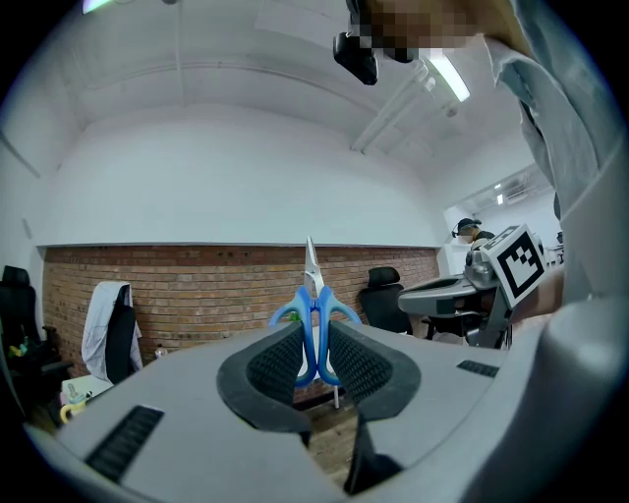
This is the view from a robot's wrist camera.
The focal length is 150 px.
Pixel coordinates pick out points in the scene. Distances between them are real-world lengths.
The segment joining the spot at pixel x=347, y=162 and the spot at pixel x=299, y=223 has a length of 119 centimetres.
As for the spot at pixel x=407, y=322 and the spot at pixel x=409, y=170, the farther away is the spot at pixel x=409, y=170.
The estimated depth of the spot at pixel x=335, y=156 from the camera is 169 centimetres.
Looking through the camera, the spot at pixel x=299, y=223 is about 124 centimetres away.
